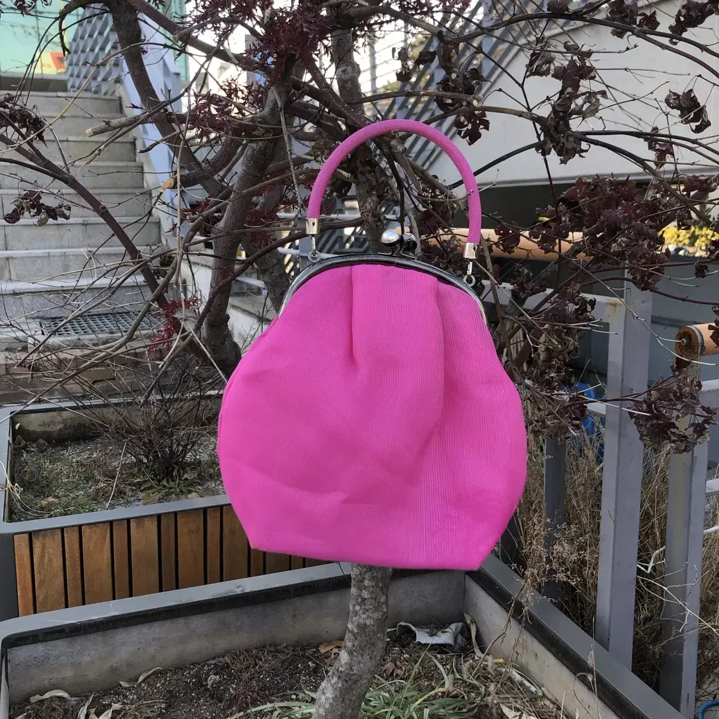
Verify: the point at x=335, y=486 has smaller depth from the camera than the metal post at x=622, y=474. yes
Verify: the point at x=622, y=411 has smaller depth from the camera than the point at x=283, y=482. no
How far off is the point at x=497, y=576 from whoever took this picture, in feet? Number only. 9.1
